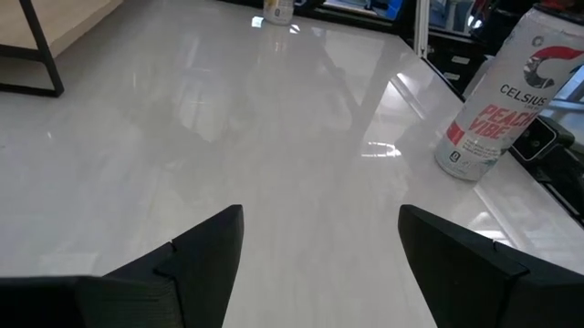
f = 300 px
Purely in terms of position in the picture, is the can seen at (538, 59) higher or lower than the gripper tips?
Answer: In the picture, the can seen at (538, 59) appears higher than the gripper tips.
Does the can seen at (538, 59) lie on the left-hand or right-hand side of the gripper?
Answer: The answer is right.
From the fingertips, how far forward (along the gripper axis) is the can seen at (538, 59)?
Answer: About 141 mm, forward only.
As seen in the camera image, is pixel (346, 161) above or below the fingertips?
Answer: Pixel (346, 161) appears above the fingertips in the camera image.
